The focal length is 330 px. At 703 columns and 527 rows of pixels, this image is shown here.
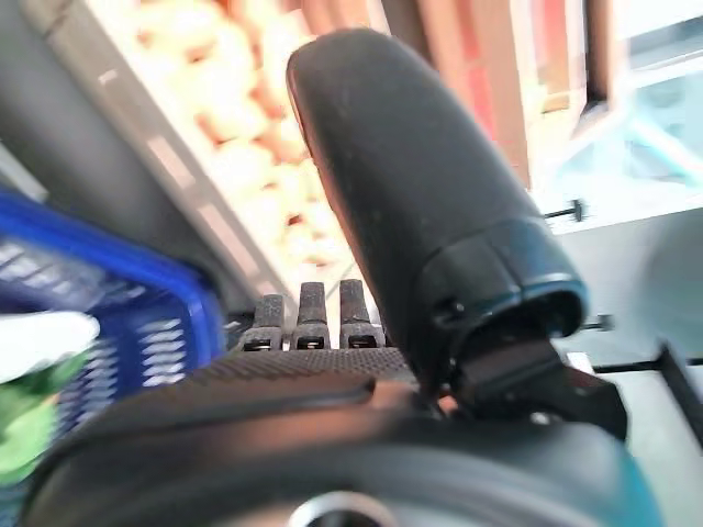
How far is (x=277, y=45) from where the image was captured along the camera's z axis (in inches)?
12.23

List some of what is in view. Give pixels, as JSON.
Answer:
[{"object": "blue basket", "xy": [155, 331]}]
